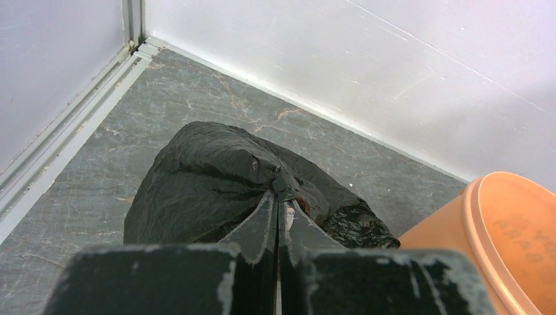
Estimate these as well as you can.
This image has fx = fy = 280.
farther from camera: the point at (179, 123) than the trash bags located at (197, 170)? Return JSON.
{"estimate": true}
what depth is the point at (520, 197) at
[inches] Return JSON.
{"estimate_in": 15.5}
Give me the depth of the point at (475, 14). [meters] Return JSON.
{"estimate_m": 0.464}
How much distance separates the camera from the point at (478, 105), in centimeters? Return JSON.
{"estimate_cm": 59.3}
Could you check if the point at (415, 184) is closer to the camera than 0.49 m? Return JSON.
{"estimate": false}
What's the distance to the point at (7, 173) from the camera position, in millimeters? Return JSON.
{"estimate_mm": 394}
